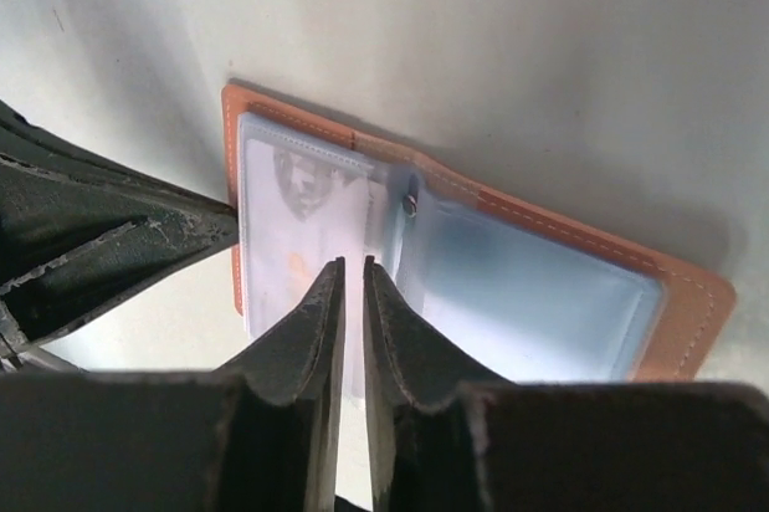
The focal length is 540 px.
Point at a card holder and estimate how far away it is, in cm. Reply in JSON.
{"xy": [564, 303], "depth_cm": 13.6}
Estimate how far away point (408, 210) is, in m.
0.155
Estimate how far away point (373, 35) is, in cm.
14.5
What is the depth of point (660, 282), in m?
0.122
